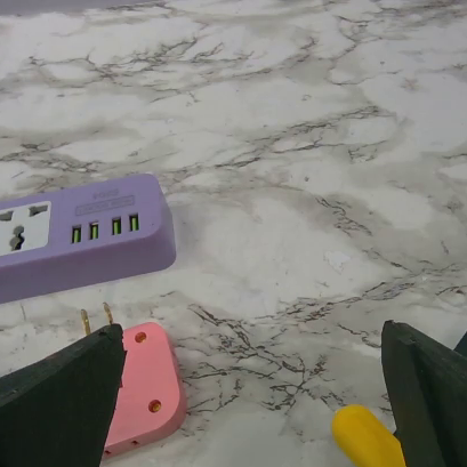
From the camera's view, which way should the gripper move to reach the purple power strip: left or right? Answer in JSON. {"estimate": "left"}
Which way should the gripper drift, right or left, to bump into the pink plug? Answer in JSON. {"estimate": "left"}
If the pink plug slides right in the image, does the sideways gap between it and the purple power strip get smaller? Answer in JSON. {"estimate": "no"}
